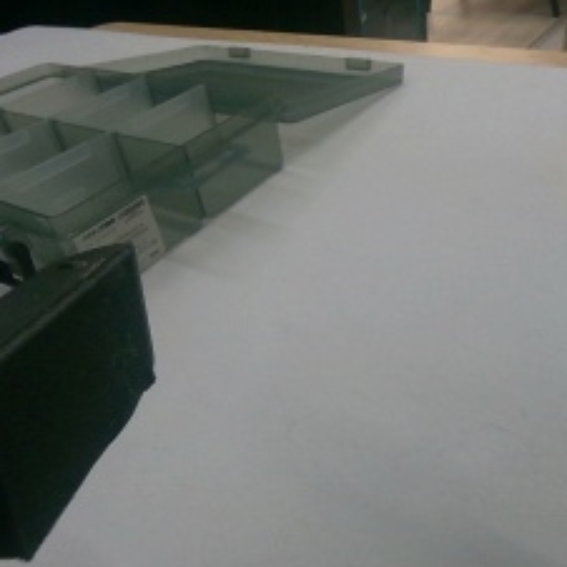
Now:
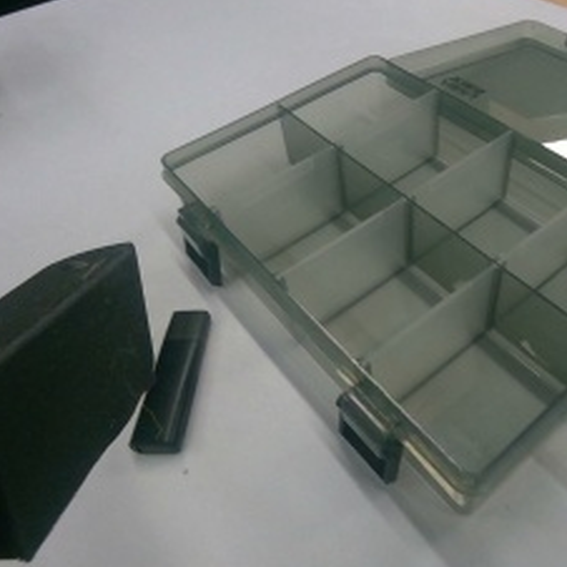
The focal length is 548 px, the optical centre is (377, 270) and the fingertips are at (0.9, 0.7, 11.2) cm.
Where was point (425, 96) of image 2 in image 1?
[77, 75]
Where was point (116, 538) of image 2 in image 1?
out of view
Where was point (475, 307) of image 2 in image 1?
[113, 168]
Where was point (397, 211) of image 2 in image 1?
[42, 128]
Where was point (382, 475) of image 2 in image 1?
[13, 279]
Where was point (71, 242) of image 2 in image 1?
out of view
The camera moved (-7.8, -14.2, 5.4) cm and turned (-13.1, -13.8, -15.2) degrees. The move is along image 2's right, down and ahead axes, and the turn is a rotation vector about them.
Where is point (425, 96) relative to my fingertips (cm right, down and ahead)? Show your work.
Same point in image 1: (77, 75)
Lens distortion: small
Corrected for the turn = (77, 75) rotated by (13.1, 13.8, 15.2) degrees = (282, -116)
Disparity in y = -116 - 96 = -212 px
Pixels from centre = -116 - 270 = -386 px
Depth = (focal length · move down - pixels from centre · move ahead) / disparity = (548 · (-14.2) - (-386) · 5.4) / (-212) = (-7781.6 - (-2084.4)) / (-212) = -5697.2 / (-212) = 26.9 cm
Right of the camera = (x - centre x) · depth / focal length = (425 - 377) · 26.9 / 548 = 2.4 cm
Down from the camera = (y - centre y) · depth / focal length = (96 - 270) · 26.9 / 548 = -8.5 cm
Offset = (right, down, depth) - fingertips = (2.4, -8.5, 26.9) - (0.9, 0.7, 11.2) = (1.5, -9.2, 15.7) cm
If I closed now, would that point be between the fingertips? no
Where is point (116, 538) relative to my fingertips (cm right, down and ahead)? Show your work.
Same point in image 1: out of view, so can't triangulate
Depth by eye ≈ 18.0 cm
Right of the camera ≈ -8.7 cm
Down from the camera ≈ 8.9 cm
Offset = (right, down, depth) - fingertips = (-8.7, 8.9, 18.0) - (0.9, 0.7, 11.2) = (-9.6, 8.2, 6.8) cm
If I closed now, would that point be between the fingertips? no
